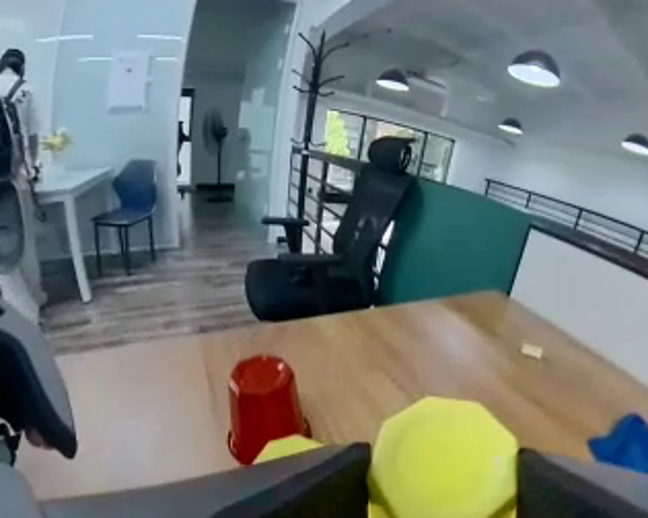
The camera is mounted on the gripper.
- How far off is the point at (307, 329) from whoever took this picture? Reply in plain English.
- Depth: 56.3 centimetres.
- Say the depth of the point at (270, 383). Reply in plain English.
- Looks like 22.7 centimetres.
- I need to know: is the point at (443, 379) nearer the camera than the yellow cup at (441, 496) is? (Y/N)
- N.
